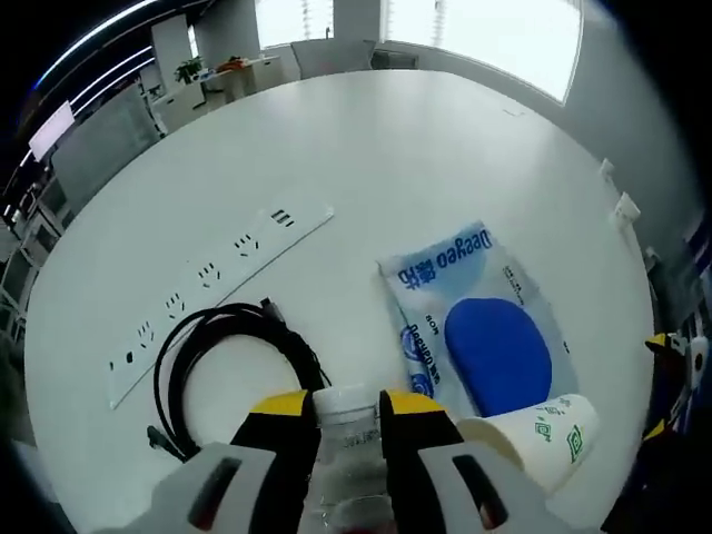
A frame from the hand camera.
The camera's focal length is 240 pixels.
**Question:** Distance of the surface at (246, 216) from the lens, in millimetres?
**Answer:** 209 mm

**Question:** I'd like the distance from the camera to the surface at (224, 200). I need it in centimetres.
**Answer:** 22.3 cm

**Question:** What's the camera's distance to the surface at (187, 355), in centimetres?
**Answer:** 13.3 cm

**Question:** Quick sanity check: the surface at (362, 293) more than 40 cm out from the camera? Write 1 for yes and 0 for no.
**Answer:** 0

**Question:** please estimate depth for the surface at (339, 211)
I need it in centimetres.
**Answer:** 21.0 cm

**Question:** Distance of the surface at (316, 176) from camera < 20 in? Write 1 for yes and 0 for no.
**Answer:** 1

